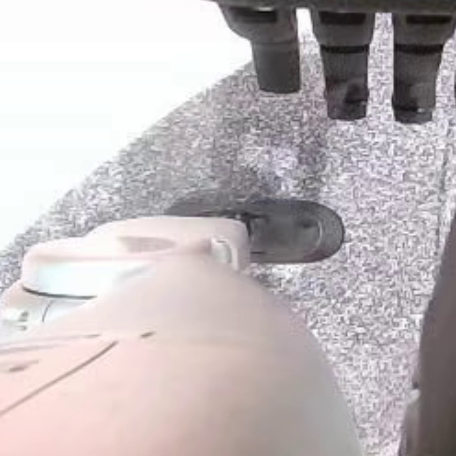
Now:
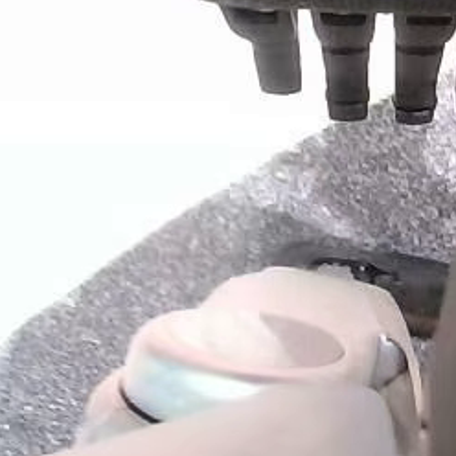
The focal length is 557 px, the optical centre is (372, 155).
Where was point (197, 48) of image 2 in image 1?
[56, 37]
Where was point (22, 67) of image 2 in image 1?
out of view
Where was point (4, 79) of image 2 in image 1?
out of view
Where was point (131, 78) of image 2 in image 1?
out of view
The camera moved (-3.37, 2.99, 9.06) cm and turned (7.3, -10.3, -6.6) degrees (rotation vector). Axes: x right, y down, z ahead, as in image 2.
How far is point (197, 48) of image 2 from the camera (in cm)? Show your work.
Same point in image 1: (56, 37)
Lens distortion: small
Corrected for the turn = (56, 37) rotated by (-7.3, 10.3, 6.6) degrees = (192, 89)
Disparity in y = 89 - 48 = 41 px
Pixels from centre = 89 - 155 = -66 px
Depth = (focal length * move down - pixels from centre * move ahead) / disparity = (557 * 2.99 - (-66) * 9.06) / 41 = (1665.43 - (-597.96)) / 41 = 2263.39 / 41 = 55.2 cm
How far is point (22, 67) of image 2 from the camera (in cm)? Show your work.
Same point in image 1: out of view, so can't triangulate
Depth by eye ~ 55.3 cm
